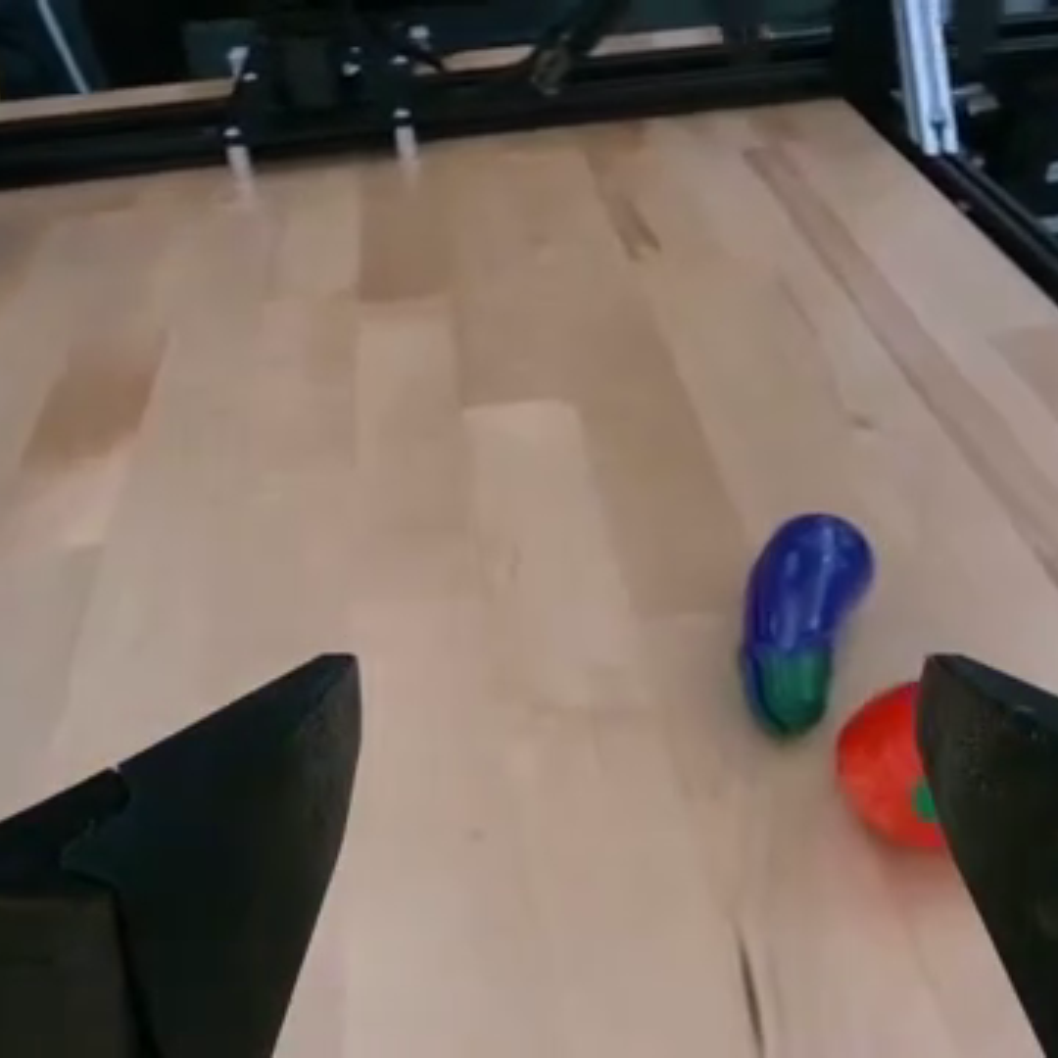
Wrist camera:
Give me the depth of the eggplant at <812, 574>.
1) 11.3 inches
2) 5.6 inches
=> 1) 11.3 inches
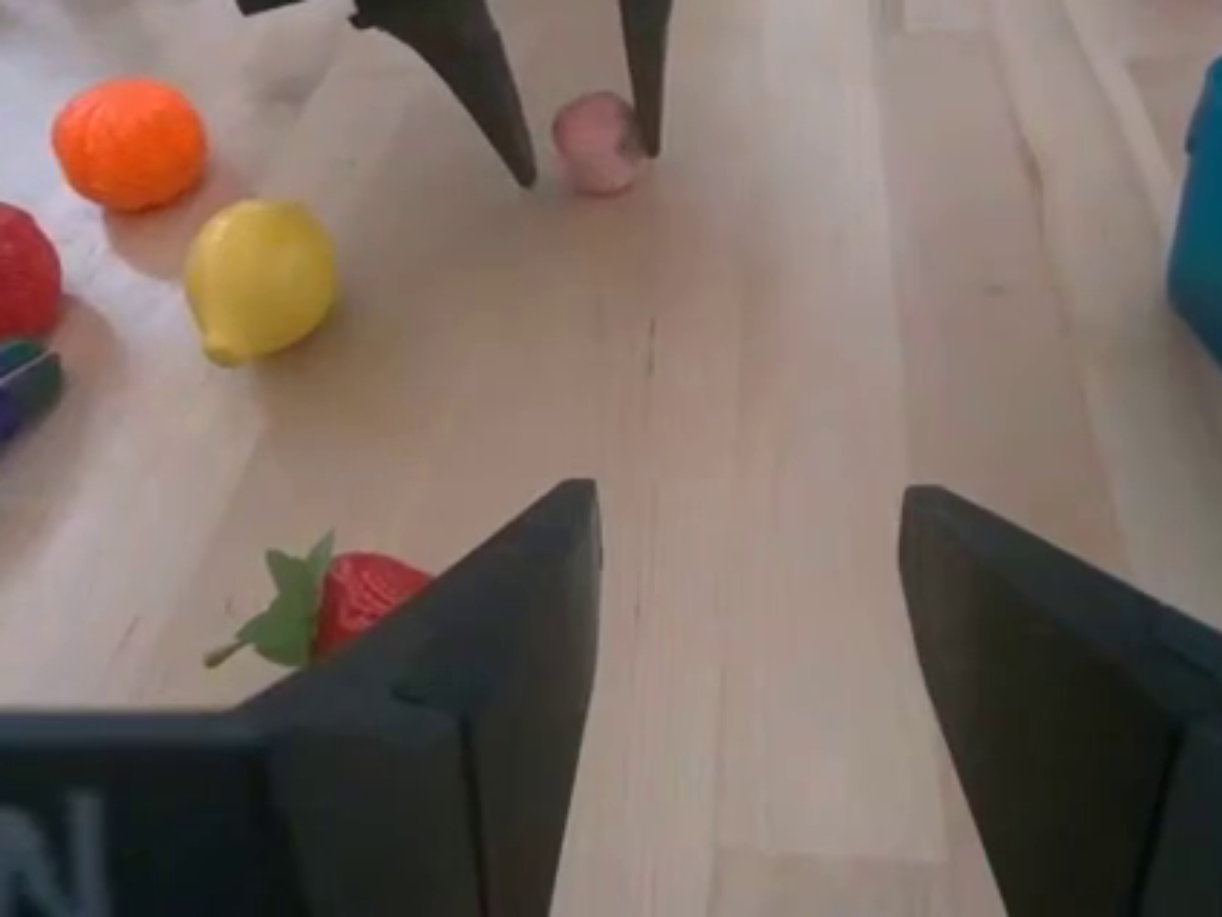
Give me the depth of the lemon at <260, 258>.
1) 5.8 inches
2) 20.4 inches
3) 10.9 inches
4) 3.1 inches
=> 3) 10.9 inches
